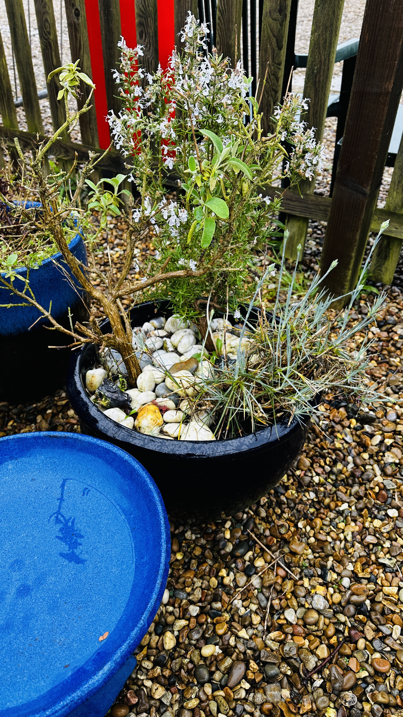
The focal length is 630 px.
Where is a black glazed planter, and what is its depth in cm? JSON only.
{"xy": [191, 460], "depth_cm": 99.0}
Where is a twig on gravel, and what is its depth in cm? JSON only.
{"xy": [267, 611], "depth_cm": 112.4}
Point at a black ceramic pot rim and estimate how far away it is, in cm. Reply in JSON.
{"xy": [163, 443], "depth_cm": 99.9}
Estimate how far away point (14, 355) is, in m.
1.347
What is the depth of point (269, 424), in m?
1.041
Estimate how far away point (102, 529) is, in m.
0.907
